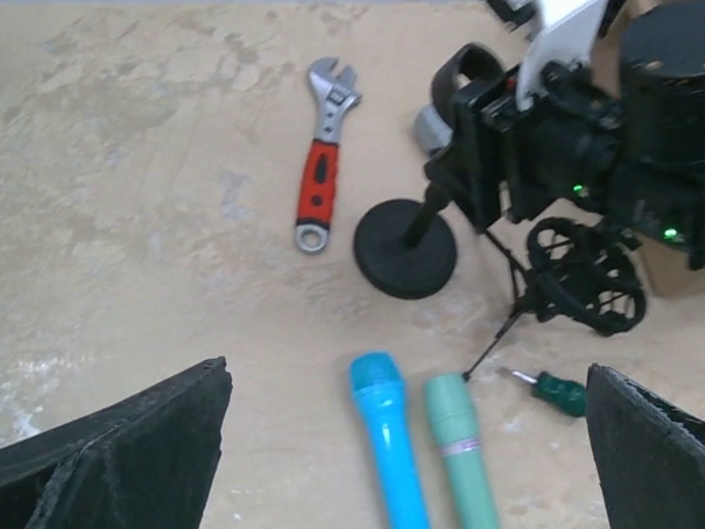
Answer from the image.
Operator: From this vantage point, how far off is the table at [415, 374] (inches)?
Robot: The camera is 21.9 inches from the table at [415, 374].
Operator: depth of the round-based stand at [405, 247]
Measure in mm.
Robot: Estimated at 596 millimetres.
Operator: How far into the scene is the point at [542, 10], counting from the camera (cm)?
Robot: Roughly 29.0 centimetres.
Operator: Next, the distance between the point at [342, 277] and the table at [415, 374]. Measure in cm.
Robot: roughly 11.9 centimetres
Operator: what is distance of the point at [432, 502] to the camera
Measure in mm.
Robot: The point at [432, 502] sits about 508 millimetres away.
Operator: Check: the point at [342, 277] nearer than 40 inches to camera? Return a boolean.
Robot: True
